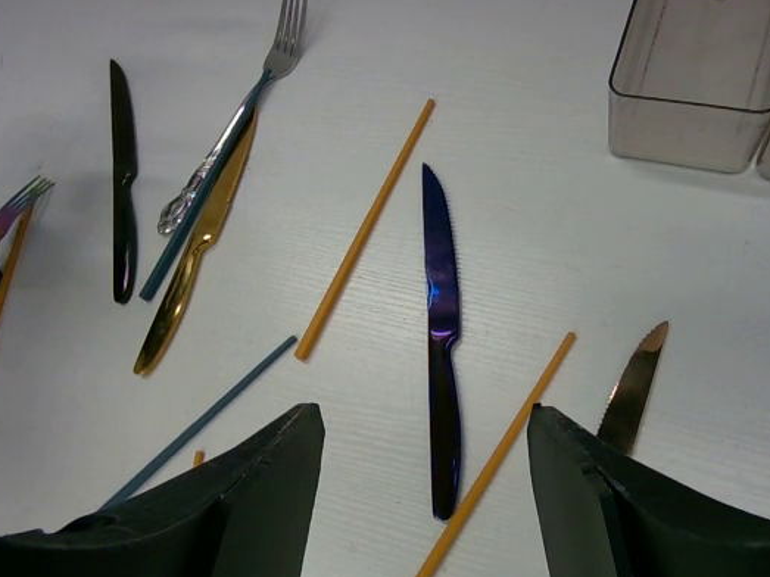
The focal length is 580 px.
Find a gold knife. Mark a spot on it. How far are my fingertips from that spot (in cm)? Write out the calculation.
Where the fingertips would meet: at (422, 417), depth ≈ 14.9 cm
Gold knife: at (218, 202), depth ≈ 40.5 cm
Ahead = object depth - fingertip depth = 40.5 - 14.9 = 25.6 cm
Right of the fingertips ≈ -14.2 cm
Down from the fingertips ≈ -11.5 cm
Distance = √(ahead² + right² + down²) = √(25.6² + (-14.2)² + (-11.5)²) = 31.5 cm
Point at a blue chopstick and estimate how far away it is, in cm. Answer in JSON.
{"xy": [268, 361], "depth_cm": 36.5}
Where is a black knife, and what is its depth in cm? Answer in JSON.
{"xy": [124, 124], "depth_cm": 44.7}
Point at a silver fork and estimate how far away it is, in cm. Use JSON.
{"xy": [284, 55], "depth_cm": 41.7}
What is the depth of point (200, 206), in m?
0.411
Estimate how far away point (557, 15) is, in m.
0.368
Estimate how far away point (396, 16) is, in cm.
40.3
